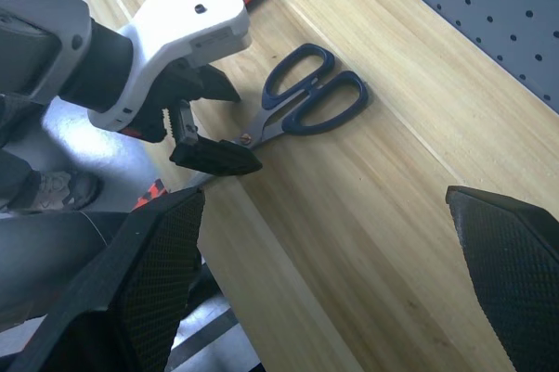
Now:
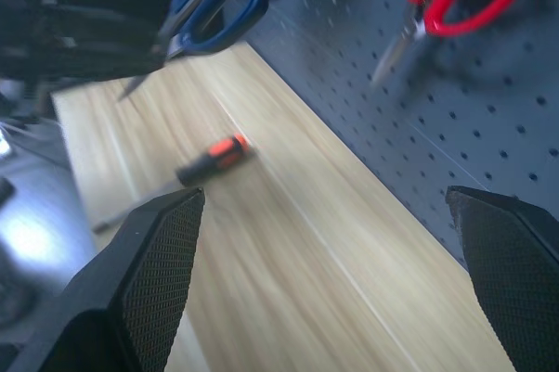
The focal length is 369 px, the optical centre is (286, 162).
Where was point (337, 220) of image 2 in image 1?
[374, 50]
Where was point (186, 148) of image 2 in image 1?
out of view
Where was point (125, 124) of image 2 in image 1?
out of view
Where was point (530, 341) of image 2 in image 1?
on the gripper
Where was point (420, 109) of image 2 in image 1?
out of view
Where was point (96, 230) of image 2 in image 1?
hidden
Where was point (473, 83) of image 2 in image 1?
out of view
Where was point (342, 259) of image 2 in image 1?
[382, 91]
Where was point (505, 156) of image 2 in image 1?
out of view
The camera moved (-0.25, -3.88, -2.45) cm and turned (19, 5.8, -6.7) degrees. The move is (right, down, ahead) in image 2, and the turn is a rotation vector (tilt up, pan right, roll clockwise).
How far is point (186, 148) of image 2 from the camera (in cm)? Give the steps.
Same point in image 1: out of view, so can't triangulate
Depth ≈ 44.4 cm
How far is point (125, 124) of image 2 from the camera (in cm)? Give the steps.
Same point in image 1: out of view, so can't triangulate
Depth ≈ 47.2 cm
